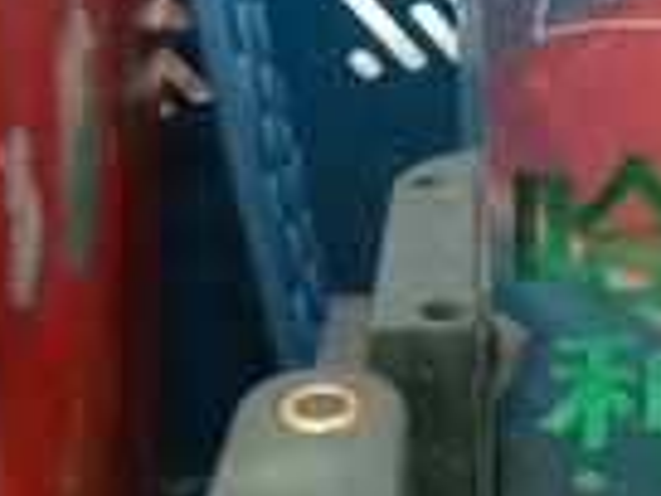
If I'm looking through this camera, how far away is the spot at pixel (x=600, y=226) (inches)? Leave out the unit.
2.8
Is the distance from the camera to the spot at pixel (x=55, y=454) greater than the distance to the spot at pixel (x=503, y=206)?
Yes
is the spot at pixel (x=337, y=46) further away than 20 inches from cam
No
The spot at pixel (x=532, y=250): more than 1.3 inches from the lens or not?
Yes
